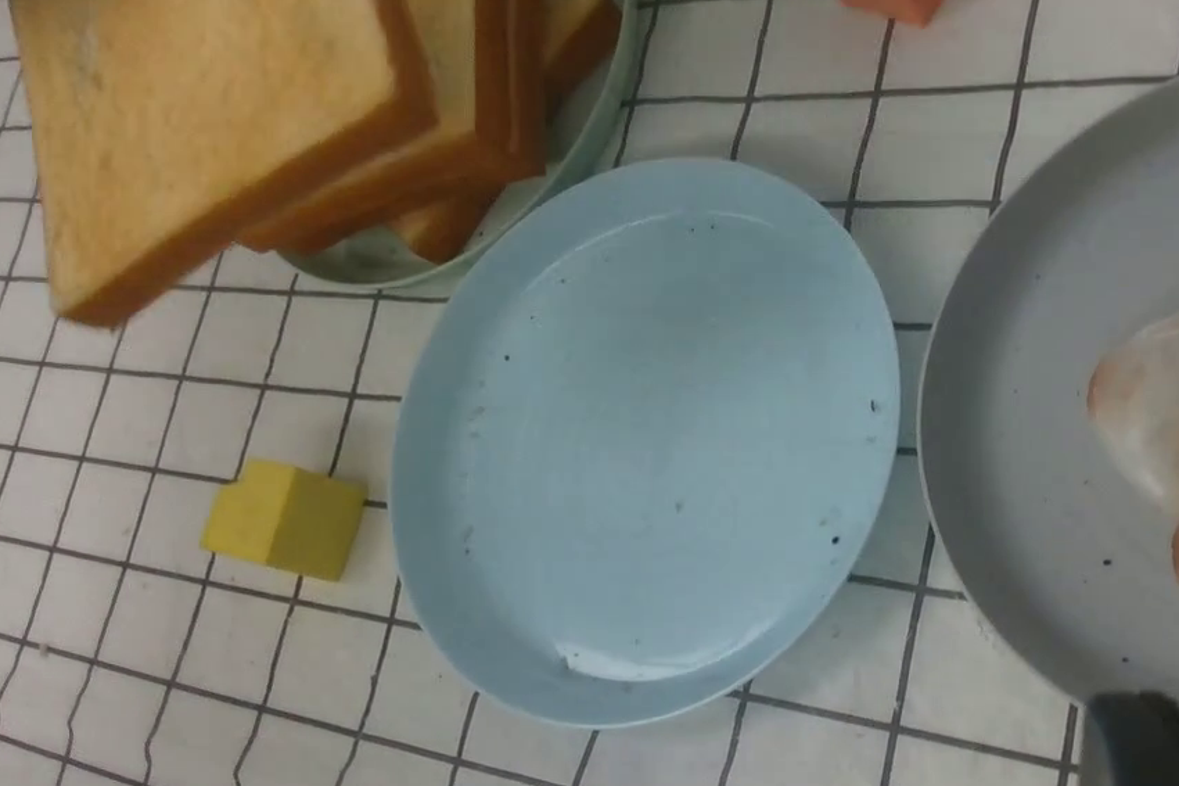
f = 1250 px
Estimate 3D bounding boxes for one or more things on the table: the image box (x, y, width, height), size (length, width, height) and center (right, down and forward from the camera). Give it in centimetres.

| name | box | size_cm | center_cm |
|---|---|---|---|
| yellow block | [201, 459, 165, 122] | [3.6, 3.6, 3.4] | [-10.6, 4.6, 47.3] |

